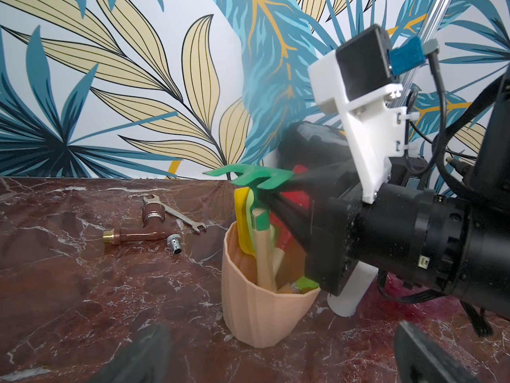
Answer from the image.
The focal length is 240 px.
[request] please estimate depth for the peach ribbed pot @ (x=260, y=311)
[A] 0.515 m
[B] 0.259 m
[reply] B
[request] How far away does the brown pipe fitting @ (x=139, y=236) sit from the point where this was shot?
[A] 1.648 m
[B] 0.394 m
[C] 0.193 m
[D] 0.806 m
[reply] B
[request] Fingertips: closer than 0.2 m to the metal wrench @ (x=174, y=212)?
[A] No
[B] Yes
[reply] A
